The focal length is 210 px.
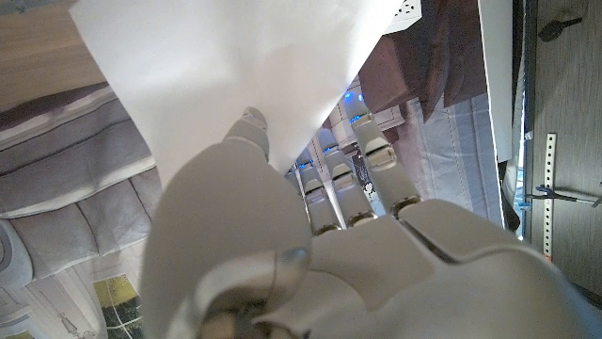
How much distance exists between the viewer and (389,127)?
609 mm

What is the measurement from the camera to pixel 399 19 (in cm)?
49.6

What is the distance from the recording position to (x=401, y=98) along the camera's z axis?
59.3cm

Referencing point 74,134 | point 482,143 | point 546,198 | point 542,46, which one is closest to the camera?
point 74,134

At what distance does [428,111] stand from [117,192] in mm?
874

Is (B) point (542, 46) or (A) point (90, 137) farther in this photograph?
(B) point (542, 46)

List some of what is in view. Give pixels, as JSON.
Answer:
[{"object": "paper", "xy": [235, 65]}]

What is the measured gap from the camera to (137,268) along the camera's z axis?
567 mm

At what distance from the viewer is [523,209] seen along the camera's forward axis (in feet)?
4.934

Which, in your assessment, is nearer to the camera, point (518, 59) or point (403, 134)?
point (403, 134)

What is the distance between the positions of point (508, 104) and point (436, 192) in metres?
1.373

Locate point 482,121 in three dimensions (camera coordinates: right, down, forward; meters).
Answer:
(0.545, -0.147, 0.618)

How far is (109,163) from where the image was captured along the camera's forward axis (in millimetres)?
527

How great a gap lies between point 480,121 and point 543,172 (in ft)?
4.248

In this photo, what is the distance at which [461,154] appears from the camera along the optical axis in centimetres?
63.7

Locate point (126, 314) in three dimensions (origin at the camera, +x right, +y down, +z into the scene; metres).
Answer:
(-0.480, 0.358, 0.587)

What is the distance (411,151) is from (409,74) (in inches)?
7.79

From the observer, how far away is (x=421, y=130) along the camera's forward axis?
61.3 cm
